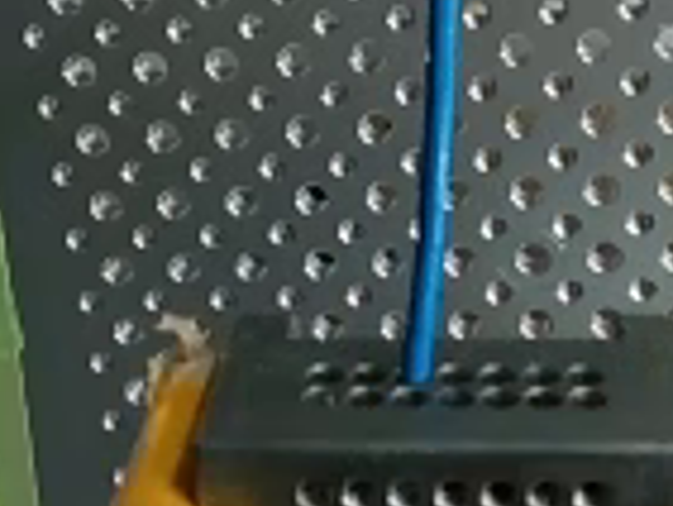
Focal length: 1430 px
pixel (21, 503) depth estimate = 46 cm
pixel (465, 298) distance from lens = 40 cm
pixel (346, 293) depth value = 41 cm
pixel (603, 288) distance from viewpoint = 39 cm
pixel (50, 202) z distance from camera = 41 cm
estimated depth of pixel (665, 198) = 38 cm
